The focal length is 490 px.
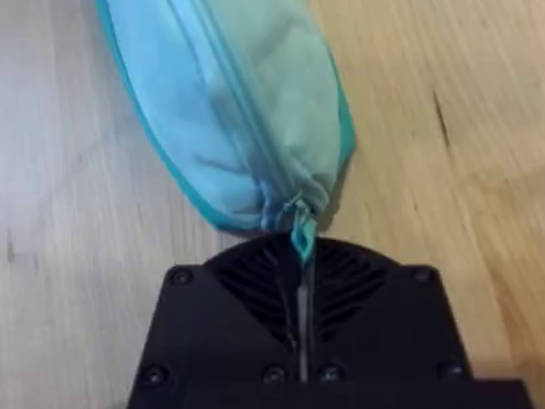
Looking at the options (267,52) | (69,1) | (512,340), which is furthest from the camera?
(69,1)

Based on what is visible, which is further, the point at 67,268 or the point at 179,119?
the point at 67,268

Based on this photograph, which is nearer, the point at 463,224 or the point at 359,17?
the point at 463,224

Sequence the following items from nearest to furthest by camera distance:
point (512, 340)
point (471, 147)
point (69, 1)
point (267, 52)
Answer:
point (267, 52)
point (512, 340)
point (471, 147)
point (69, 1)

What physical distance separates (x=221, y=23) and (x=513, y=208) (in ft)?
0.494

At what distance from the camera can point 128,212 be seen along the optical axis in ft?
0.764

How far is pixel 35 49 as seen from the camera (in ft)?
0.839

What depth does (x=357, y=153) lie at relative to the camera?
0.750 feet

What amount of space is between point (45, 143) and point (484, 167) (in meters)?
0.211

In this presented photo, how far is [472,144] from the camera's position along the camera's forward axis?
225 mm

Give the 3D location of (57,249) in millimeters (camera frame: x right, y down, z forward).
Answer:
(-99, 21, 232)

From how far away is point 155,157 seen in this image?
0.238 m

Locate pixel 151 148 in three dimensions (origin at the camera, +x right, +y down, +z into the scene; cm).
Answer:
(-5.8, -2.7, 23.9)

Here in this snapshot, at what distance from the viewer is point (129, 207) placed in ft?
0.766

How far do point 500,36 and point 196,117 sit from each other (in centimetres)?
16.0

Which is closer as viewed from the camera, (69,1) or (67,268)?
(67,268)

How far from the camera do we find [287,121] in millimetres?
180

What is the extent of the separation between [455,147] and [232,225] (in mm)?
110

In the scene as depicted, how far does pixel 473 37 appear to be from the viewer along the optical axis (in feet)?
0.778

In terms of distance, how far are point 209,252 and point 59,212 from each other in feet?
0.247

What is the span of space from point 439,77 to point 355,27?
4.9 cm

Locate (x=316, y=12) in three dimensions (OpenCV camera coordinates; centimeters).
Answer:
(2.3, -9.8, 24.7)

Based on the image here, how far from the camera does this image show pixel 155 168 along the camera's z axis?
0.236 m
